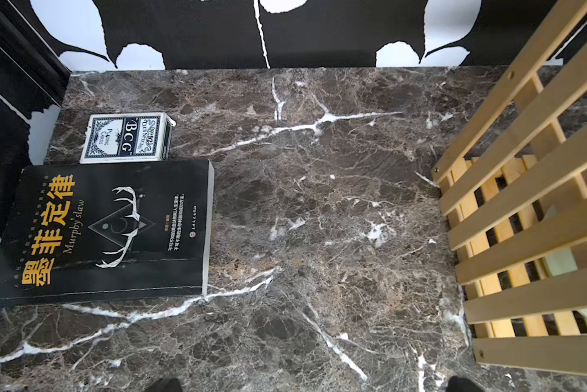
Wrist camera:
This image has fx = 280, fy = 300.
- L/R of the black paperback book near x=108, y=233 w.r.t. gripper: left
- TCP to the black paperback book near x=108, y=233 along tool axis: 19.6 cm
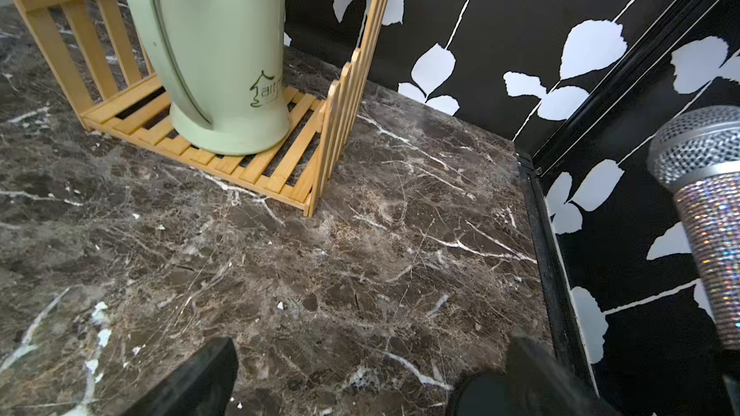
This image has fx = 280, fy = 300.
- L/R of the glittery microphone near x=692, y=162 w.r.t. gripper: right
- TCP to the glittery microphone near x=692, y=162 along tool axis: 8.6 cm
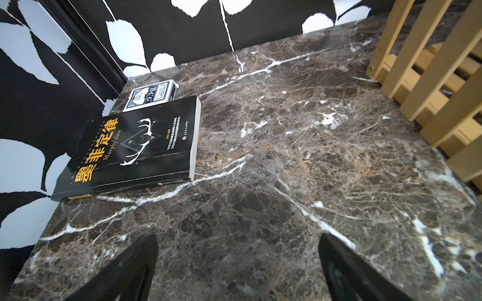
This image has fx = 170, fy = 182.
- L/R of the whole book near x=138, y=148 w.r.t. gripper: left
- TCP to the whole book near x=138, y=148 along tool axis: 15.9 cm
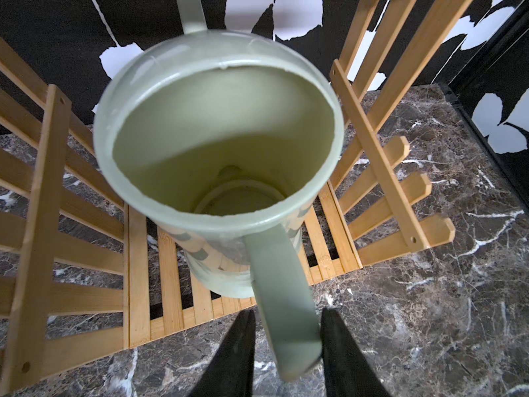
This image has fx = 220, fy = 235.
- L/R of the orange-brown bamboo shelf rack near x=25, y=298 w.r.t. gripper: left
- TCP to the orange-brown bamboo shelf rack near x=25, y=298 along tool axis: 3.1 cm
